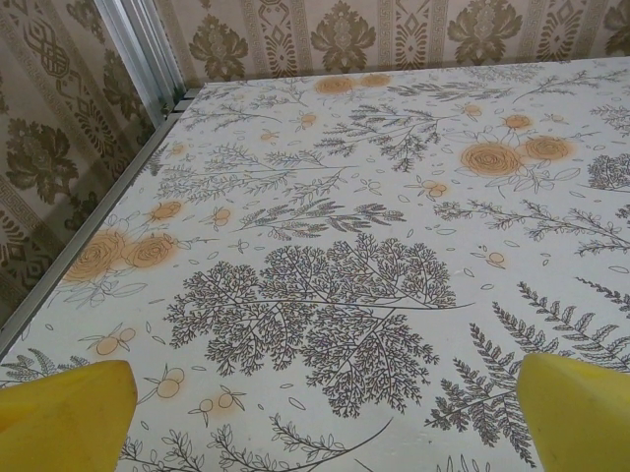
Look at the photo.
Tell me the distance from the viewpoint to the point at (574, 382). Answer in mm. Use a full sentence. Looking through the camera, the point at (574, 382) is about 74 mm away.
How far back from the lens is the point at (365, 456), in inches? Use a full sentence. The range from the camera to the point at (365, 456) is 6.0 in.
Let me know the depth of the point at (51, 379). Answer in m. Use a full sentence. The z-distance from the camera to the point at (51, 379) is 0.082 m.
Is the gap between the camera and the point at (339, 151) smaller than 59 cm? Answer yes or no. Yes.
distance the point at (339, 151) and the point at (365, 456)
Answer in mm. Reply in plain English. Straight-line distance, the point at (339, 151) to the point at (365, 456): 215 mm.
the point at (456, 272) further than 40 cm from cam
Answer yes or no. No.
